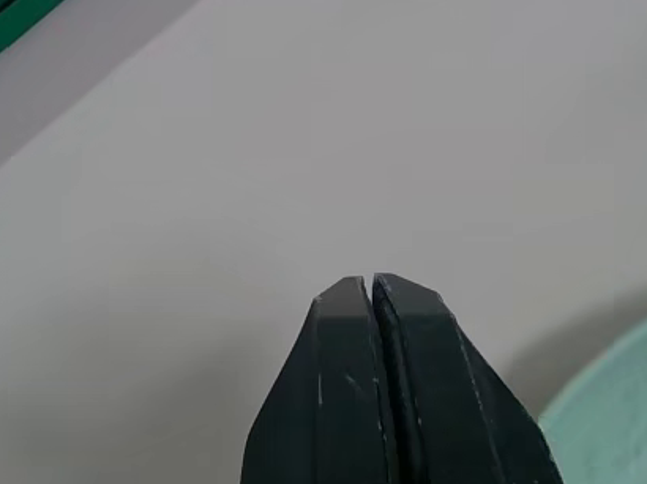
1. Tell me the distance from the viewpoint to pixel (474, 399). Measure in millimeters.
67 millimeters
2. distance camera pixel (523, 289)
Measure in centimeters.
15.6 centimeters
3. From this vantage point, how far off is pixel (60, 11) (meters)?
0.299 meters
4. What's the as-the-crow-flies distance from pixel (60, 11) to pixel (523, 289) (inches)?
10.2 inches
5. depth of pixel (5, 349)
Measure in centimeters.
19.0 centimeters
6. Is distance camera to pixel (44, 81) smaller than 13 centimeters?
No
